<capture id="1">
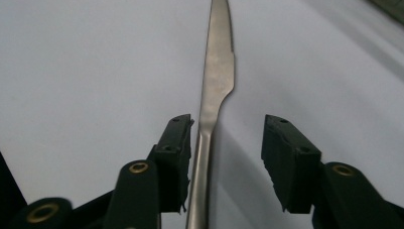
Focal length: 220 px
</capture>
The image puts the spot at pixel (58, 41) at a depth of 167 millimeters.
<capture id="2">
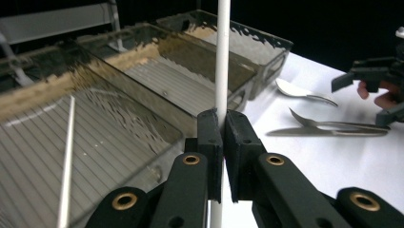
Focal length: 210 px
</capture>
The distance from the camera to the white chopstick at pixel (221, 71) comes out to 113 millimeters.
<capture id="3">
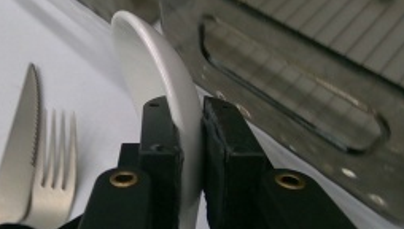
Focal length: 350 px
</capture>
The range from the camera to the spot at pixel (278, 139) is 177 millimeters.
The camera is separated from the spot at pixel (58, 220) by 162 millimeters.
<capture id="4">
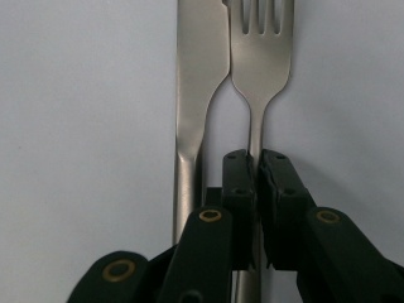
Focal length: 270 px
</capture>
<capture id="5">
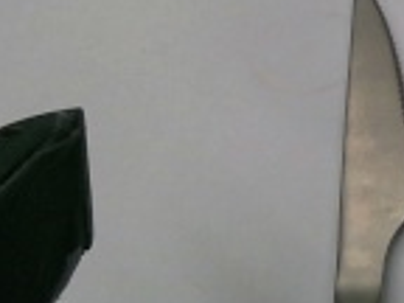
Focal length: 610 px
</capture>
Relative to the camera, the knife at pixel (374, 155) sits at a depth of 167 millimeters.
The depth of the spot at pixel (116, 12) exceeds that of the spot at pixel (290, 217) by 77 millimeters.
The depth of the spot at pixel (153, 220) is 179 millimeters.
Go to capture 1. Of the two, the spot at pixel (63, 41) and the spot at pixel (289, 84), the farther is the spot at pixel (63, 41).
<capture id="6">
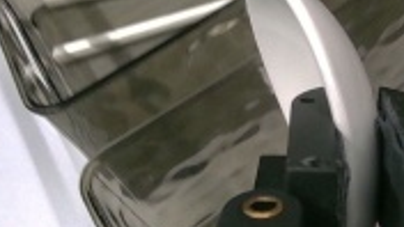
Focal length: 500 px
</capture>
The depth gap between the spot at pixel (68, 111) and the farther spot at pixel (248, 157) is 48 millimeters.
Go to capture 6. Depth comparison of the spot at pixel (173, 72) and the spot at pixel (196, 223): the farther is the spot at pixel (196, 223).
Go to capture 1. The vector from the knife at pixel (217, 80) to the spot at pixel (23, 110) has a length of 136 millimeters.
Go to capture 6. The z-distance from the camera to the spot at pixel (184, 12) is 284 millimeters.
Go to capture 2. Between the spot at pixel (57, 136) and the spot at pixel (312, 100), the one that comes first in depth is the spot at pixel (57, 136).
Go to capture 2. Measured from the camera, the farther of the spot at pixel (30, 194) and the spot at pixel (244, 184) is the spot at pixel (30, 194).
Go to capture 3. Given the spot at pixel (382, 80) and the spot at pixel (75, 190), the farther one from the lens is the spot at pixel (75, 190).
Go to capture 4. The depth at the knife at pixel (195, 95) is 106 millimeters.
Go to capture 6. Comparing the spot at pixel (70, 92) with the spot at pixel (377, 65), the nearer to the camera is the spot at pixel (377, 65).
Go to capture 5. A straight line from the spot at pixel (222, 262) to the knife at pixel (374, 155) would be 50 millimeters long.
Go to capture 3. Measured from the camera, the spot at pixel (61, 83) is 203 millimeters away.
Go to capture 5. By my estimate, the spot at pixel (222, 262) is 164 millimeters from the camera.
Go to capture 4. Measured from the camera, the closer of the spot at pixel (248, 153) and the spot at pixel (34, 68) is the spot at pixel (248, 153).
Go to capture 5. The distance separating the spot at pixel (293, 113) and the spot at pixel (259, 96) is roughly 14 millimeters.
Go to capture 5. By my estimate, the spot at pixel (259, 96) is 194 millimeters from the camera.
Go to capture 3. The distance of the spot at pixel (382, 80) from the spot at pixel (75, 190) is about 141 millimeters.
